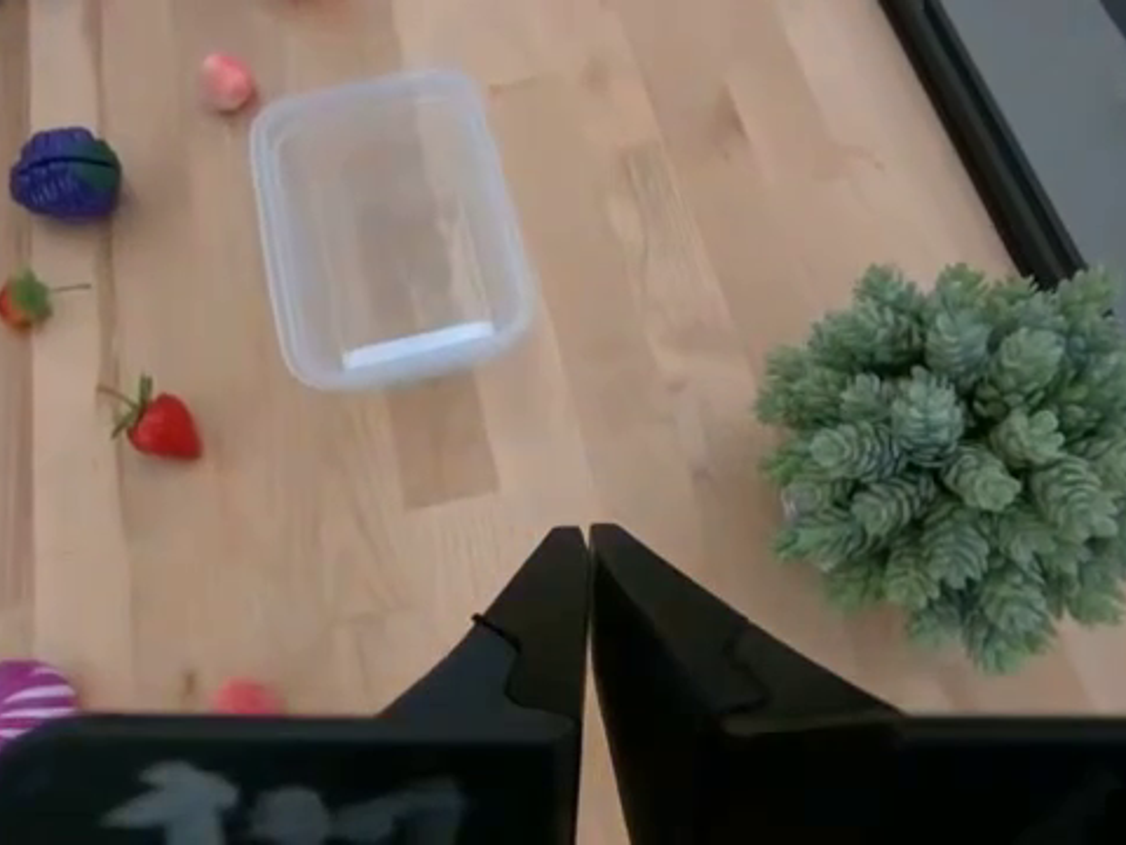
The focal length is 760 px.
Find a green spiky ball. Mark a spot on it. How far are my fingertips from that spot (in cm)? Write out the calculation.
Where the fingertips would meet: at (580, 556), depth ≈ 10.9 cm
Green spiky ball: at (986, 458), depth ≈ 24.7 cm
Forward = object depth - fingertip depth = 24.7 - 10.9 = 13.8 cm
Right of the fingertips ≈ 14.7 cm
Down from the fingertips ≈ -0.8 cm
Straight-line distance = √(forward² + right² + down²) = √(13.8² + 14.7² + (-0.8)²) = 20.2 cm
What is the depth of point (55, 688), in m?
0.33
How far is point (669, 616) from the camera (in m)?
0.07
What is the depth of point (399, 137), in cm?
45.2
